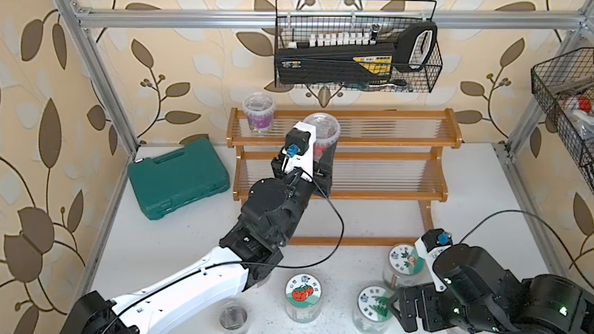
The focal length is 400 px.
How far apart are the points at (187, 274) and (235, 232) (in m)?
0.12
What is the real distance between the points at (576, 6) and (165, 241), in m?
1.15
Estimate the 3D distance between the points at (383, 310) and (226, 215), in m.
0.48
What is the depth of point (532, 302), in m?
0.46
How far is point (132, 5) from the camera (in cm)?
92.6
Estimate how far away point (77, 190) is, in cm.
99.2
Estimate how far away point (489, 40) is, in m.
0.99
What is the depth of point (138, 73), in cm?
107.0
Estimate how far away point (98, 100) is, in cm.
109.3
